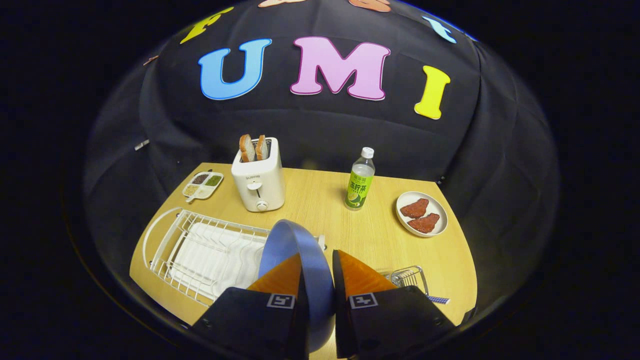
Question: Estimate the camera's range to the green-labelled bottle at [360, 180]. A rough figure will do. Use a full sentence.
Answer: The depth of the green-labelled bottle at [360, 180] is 403 mm.

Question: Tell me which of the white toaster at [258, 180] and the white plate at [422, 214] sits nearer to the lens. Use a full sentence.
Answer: The white toaster at [258, 180] and the white plate at [422, 214] differ in depth, and the closer of them is the white toaster.

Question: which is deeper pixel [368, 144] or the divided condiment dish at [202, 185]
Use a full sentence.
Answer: Comparing pixel [368, 144] with the divided condiment dish at [202, 185], the object at greater depth is pixel [368, 144].

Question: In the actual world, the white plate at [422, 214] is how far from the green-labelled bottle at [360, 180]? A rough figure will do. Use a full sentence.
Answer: The straight-line distance between the white plate at [422, 214] and the green-labelled bottle at [360, 180] is 270 mm.

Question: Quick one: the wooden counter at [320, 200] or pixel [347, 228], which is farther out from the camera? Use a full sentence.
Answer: As for pixel [347, 228] and the wooden counter at [320, 200], the farther away is the wooden counter at [320, 200].

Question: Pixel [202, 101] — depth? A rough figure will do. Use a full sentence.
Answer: The range from the camera to pixel [202, 101] is 428 mm.

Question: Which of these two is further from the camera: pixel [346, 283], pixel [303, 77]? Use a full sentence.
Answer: Of pixel [346, 283] and pixel [303, 77], the more remote from the camera is pixel [303, 77].

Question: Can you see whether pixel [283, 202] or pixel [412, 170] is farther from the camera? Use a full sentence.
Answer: Of pixel [283, 202] and pixel [412, 170], the camera is farther from pixel [412, 170].

